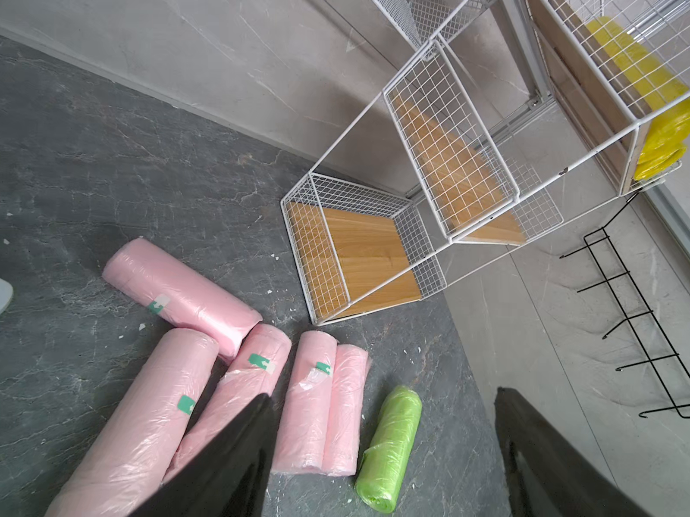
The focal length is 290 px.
If pixel size alone were used to judge real size, would that method underestimate or overestimate the green roll at [386, 456] relative to the longer pink roll at [116, 478]? Underestimate.
In this photo, which way should my eyes move to go from the yellow roll at [650, 78] to the longer pink roll at [116, 478], left or right? Left.
Trimming a strip off just one side edge, which side, right or left, would you crop to cut out the green roll at [386, 456] but keep the longer pink roll at [116, 478]? Right.
Moving the yellow roll at [650, 78] only sideways to close the gap with the green roll at [386, 456], does it go left or right? Left.
Applying a synthetic depth-of-field filter focused right near the lens, which would lose more detail, the green roll at [386, 456] or the longer pink roll at [116, 478]? The green roll.
If this photo were flipped upside down, would the yellow roll at [650, 78] appear below the longer pink roll at [116, 478]? Yes.
